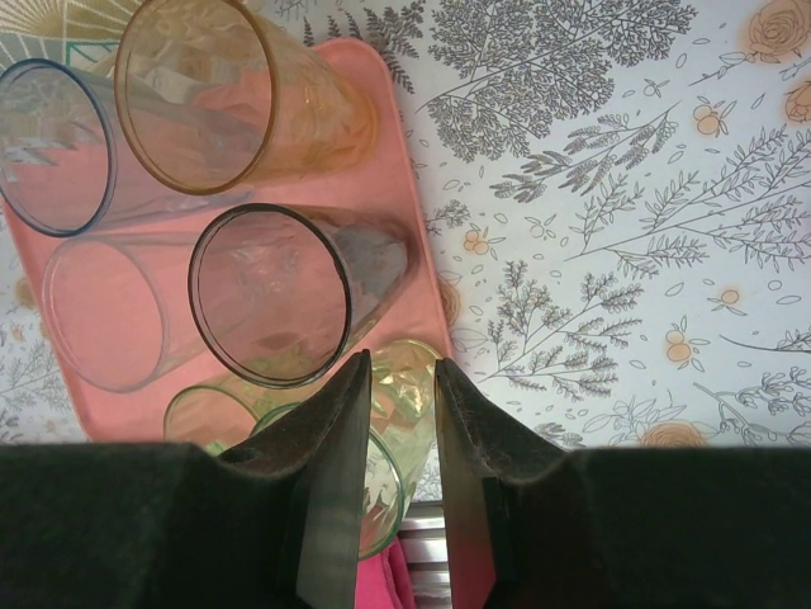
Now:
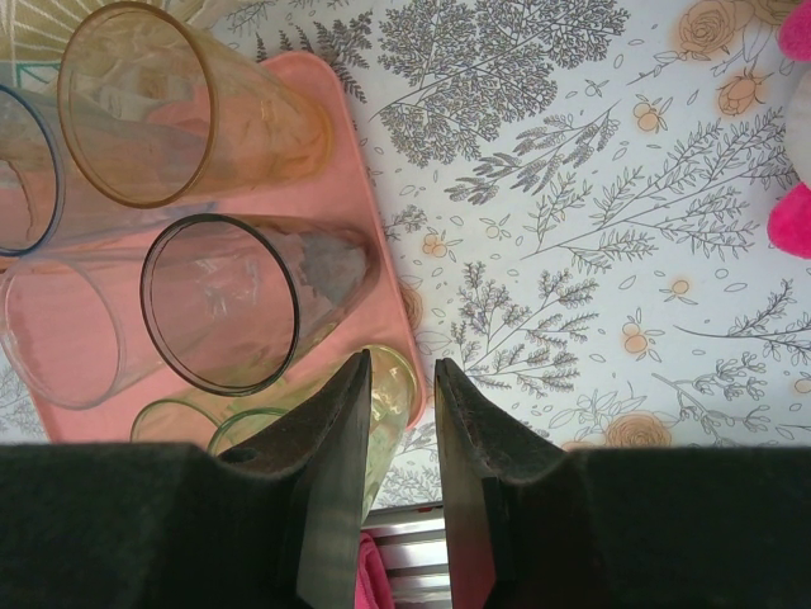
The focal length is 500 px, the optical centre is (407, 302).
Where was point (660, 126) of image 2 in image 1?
[721, 130]
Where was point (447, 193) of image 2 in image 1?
[493, 189]
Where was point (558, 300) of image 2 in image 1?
[600, 303]
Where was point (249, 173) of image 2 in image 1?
[300, 162]
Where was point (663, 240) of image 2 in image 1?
[715, 248]
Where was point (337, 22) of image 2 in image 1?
[388, 9]
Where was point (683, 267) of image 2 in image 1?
[734, 276]
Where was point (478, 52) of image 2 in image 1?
[533, 46]
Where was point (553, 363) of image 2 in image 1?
[591, 367]
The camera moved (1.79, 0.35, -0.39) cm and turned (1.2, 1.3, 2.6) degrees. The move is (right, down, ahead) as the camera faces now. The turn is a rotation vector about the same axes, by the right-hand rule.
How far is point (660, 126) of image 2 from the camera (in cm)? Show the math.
In image 1: (721, 130)
Lens distortion: small
With the camera's turn undone = (721, 130) rotated by (-1.2, -1.3, -2.6) degrees = (696, 130)
Parallax in x = 696 - 660 = 36 px
Pixels from centre = 696 - 407 = 289 px
Depth = (focal length × move right - pixels from centre × move ahead) / parallax = (500 × 1.79 - 289 × (-0.39)) / 36 = (895 - (-112.71)) / 36 = 1007.71 / 36 = 28.0 cm
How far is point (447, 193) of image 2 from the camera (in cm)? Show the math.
In image 1: (493, 189)
Lens distortion: small
With the camera's turn undone = (493, 189) rotated by (-1.2, -1.3, -2.6) degrees = (476, 197)
Parallax in x = 476 - 447 = 29 px
Pixels from centre = 476 - 407 = 69 px
Depth = (focal length × move right - pixels from centre × move ahead) / parallax = (500 × 1.79 - 69 × (-0.39)) / 29 = (895 - (-26.91)) / 29 = 921.91 / 29 = 31.8 cm
